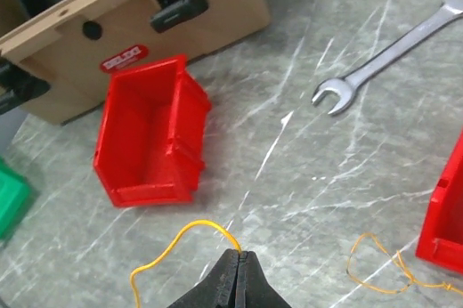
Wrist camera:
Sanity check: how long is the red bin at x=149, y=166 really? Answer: 18.5cm
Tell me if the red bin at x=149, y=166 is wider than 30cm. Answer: No
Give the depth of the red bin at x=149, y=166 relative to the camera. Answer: 55.3cm
